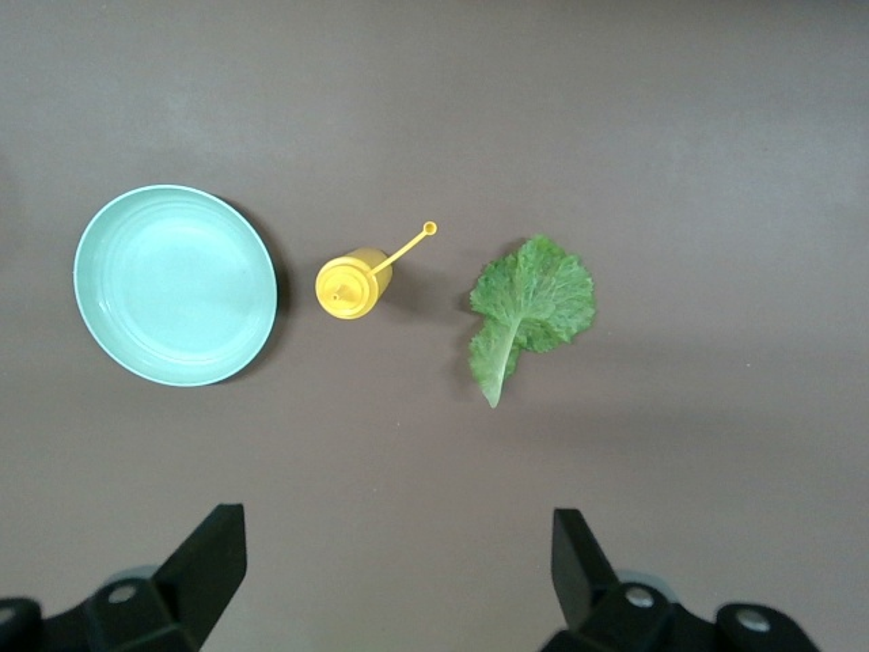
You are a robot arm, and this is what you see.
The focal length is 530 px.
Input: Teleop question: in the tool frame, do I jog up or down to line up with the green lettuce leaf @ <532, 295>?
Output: up
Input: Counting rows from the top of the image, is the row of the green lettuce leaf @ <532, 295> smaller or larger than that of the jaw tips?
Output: smaller
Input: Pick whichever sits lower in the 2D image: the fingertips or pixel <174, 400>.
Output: the fingertips
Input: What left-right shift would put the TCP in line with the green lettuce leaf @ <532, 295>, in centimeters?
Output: right: 10.8 cm
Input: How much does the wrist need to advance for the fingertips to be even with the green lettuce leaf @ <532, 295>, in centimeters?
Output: around 36.5 cm
